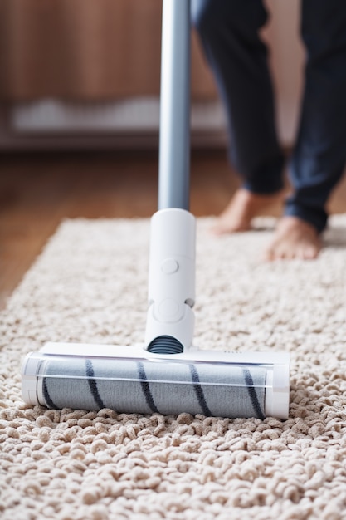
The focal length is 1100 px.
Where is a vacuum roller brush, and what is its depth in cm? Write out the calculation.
Position in the image: (157, 380)
Edge pixels: (22, 375), (286, 385)
Span in pixels = sqrt((286 - 22)**2 + (385 - 375)**2) = 264 px
Actual span ~ 24.5 cm
Distance = focal length * actual span / span in pixels = 1100 * 24.5 / 264 = 102.1 cm
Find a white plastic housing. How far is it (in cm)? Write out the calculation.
Position in the image: (171, 277)
Edge pixels: (169, 335), (173, 208)
Span in pixels = sqrt((173 - 169)**2 + (335 - 208)**2) = 127 px
Actual span ~ 12.5 cm
Distance = focal length * actual span / span in pixels = 1100 * 12.5 / 127 = 108.3 cm
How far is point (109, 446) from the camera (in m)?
0.984
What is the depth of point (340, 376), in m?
1.125
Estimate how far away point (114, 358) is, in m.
1.035
